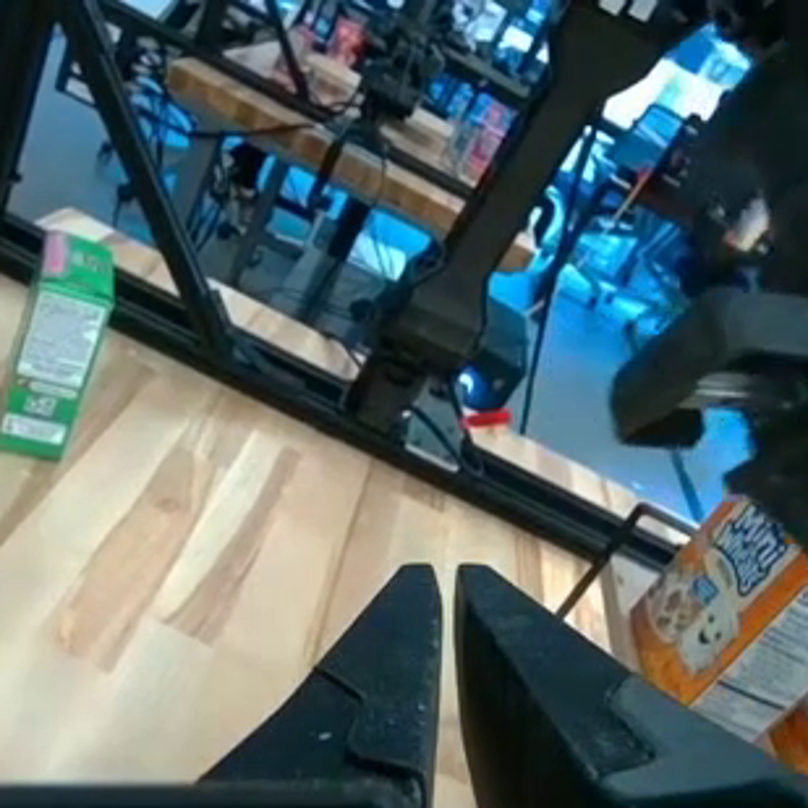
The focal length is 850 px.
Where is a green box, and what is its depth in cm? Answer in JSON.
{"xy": [69, 299], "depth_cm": 47.8}
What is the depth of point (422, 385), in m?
0.720
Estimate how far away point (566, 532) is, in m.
0.757
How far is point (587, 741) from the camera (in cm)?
6.3
